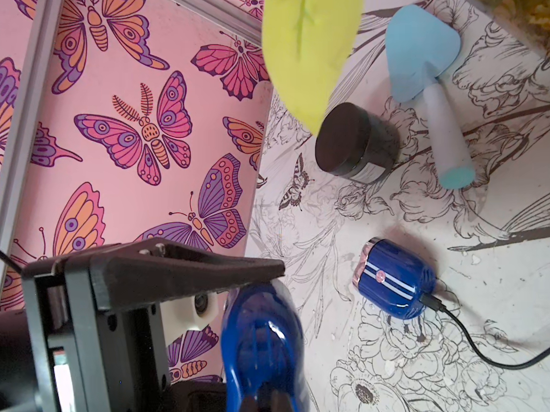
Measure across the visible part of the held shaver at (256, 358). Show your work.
Real size ≈ 2.8 cm
Edge pixels: (223, 361), (303, 355)
Size in the image = √((303 - 223)² + (361 - 355)²) = 80 px
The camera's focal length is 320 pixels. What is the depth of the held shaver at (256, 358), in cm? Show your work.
Depth = focal length × real size / size in the image = 320 × 2.8 / 80 = 11.2 cm
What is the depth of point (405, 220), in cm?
31.8
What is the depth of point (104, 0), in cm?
57.8
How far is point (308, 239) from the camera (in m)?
0.454
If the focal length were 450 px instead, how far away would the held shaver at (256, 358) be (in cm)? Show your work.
Depth = focal length × real size / size in the image = 450 × 2.8 / 80 = 15.8 cm
